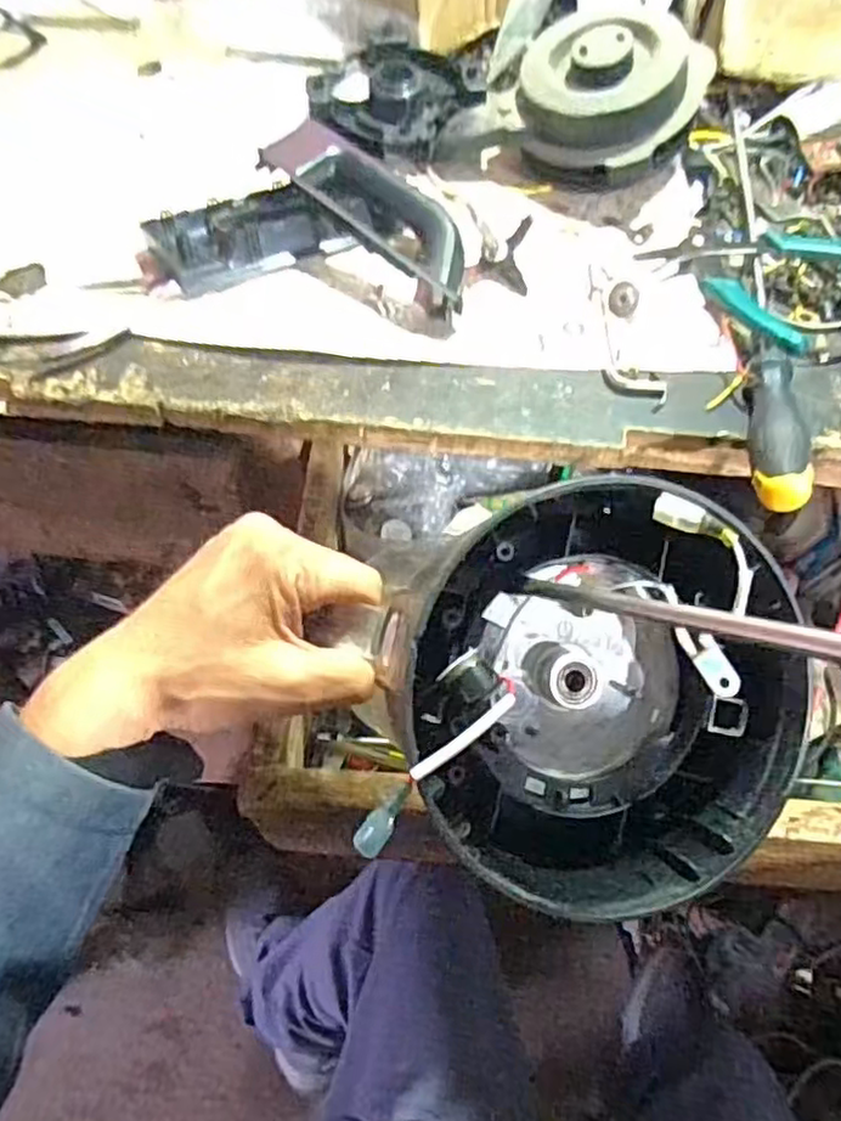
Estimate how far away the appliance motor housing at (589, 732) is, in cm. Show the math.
Edges: (592, 476), (592, 922)
True span: about 14.5 cm
Span in pixels = 922 - 476 = 446 px
Focal length: about 760 px
Depth = focal length * true span / span in pixels = 760 * 14.5 / 446 = 24.7 cm
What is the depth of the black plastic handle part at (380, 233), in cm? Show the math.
Edges: (280, 138), (461, 307)
True span: about 15.0 cm
Span in pixels = sqrt((461 - 280)^2 + (307 - 138)^2) = 248 px
Depth = focal length * true span / span in pixels = 760 * 15.0 / 248 = 46.0 cm
